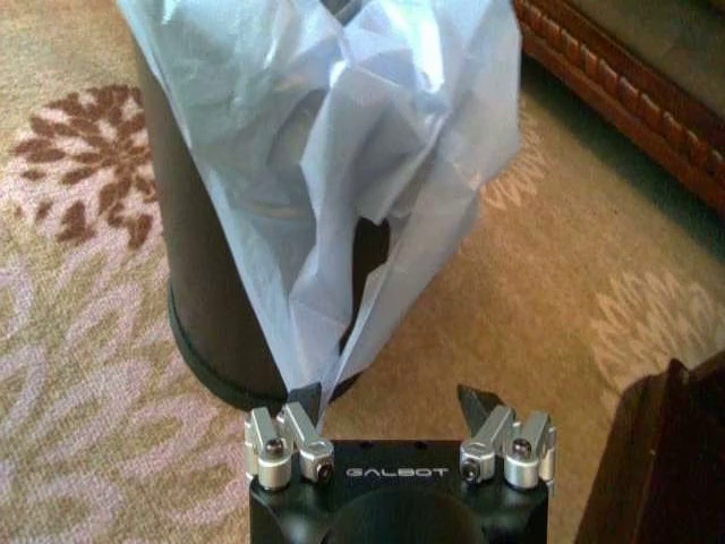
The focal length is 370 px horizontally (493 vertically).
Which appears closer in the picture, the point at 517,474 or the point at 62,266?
the point at 517,474

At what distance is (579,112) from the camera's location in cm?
79.3

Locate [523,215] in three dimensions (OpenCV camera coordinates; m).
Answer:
(0.254, -0.077, 0.592)

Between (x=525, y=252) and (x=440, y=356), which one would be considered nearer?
(x=440, y=356)

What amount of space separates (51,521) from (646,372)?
2.134ft

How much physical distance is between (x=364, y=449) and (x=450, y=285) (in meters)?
0.366

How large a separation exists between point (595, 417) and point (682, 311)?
0.927 feet

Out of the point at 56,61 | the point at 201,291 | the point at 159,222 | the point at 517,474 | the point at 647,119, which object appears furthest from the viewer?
the point at 647,119

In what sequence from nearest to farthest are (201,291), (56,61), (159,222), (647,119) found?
(201,291), (159,222), (56,61), (647,119)

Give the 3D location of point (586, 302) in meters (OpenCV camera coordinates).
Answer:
(0.321, 0.024, 0.534)

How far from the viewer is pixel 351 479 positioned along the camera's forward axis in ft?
0.399

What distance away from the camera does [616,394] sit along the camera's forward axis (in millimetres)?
464

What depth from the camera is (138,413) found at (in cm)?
31.3

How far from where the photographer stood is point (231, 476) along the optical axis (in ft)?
1.018

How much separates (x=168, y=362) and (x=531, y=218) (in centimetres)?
53.4

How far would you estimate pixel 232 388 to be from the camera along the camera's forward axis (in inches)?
12.74

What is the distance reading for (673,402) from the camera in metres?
0.377

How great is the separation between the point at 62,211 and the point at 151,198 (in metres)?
0.081

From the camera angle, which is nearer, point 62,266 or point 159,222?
point 62,266

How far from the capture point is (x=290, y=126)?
0.501 feet

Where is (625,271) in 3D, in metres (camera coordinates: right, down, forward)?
(0.420, -0.010, 0.592)

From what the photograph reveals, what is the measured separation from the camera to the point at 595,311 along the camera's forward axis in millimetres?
528

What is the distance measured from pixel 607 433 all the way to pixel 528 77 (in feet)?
2.014
